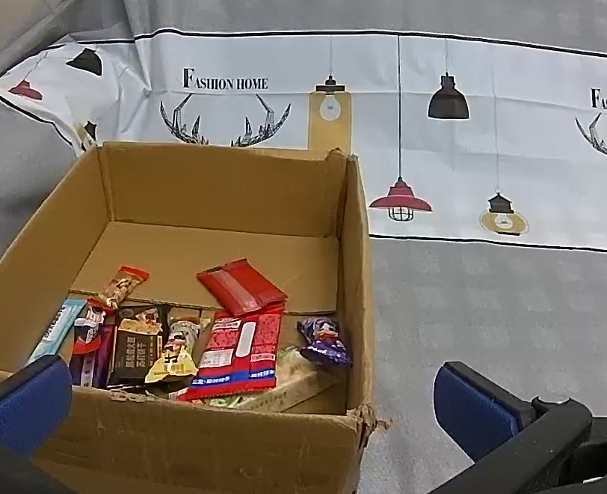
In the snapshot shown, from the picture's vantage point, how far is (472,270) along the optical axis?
61.2 cm

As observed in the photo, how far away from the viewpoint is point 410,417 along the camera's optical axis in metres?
0.446

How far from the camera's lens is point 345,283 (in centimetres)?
52.9

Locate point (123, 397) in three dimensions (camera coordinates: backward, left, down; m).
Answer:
(-0.294, 0.099, 0.085)

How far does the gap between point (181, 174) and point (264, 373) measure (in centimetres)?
27.5

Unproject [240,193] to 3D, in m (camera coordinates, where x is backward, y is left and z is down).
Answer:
(-0.595, 0.067, -0.057)

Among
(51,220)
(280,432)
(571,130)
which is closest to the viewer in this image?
(280,432)

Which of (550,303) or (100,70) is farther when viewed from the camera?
(100,70)

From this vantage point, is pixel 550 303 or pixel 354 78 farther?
pixel 354 78

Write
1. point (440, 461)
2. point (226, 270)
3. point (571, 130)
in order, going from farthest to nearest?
point (571, 130) → point (226, 270) → point (440, 461)

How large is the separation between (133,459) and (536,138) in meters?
0.651

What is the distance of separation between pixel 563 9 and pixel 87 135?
69.3 centimetres

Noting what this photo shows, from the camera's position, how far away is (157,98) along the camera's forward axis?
2.508 feet

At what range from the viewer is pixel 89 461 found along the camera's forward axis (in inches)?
12.89

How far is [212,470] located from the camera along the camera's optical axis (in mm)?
321

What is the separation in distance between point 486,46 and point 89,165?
0.553m

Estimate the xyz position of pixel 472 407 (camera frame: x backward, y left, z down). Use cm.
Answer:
(-11.2, -3.6, 3.4)

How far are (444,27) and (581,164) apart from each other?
0.272m

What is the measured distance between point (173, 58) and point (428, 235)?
432mm

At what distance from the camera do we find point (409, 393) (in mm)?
469

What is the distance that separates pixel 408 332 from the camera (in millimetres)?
532

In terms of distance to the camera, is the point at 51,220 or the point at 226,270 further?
the point at 226,270

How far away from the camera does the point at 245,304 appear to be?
50.2 cm
